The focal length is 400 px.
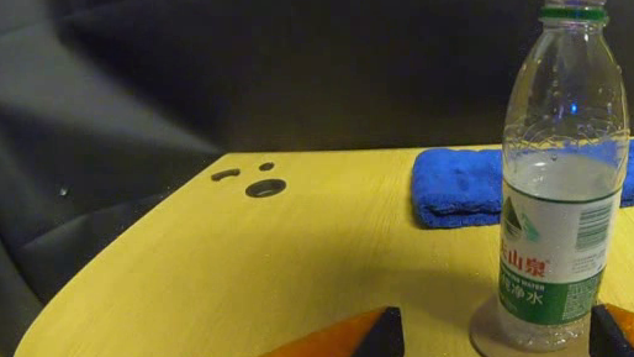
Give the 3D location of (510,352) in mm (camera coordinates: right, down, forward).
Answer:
(110, 134, 214)

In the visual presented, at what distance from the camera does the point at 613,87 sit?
121 millimetres

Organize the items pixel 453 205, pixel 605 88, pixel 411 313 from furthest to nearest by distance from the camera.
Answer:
pixel 453 205 → pixel 411 313 → pixel 605 88

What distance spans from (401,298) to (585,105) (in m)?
0.228

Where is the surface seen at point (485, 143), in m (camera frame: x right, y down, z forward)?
(0.224, -0.052, 0.491)

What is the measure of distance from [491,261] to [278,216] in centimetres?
24.0

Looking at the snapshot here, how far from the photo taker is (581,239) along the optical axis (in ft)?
0.494

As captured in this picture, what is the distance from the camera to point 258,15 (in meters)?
0.464

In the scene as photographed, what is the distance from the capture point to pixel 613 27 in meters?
0.343

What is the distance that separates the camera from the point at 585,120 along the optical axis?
0.128 m

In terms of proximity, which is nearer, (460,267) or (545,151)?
(545,151)

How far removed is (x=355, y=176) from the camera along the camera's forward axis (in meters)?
0.504

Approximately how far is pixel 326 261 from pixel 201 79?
342 millimetres

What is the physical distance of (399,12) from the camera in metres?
0.417

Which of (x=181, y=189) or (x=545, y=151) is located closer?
(x=545, y=151)

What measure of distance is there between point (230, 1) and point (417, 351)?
474 mm

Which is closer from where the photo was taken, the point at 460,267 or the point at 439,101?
the point at 460,267

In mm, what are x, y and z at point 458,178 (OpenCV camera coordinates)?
(151, 1, 405)

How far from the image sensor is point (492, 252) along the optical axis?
1.054 ft

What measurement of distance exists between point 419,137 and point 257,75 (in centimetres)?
24.2

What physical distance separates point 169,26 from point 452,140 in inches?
17.35

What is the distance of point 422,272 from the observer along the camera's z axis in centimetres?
32.2

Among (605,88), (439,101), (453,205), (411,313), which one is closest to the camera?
(605,88)
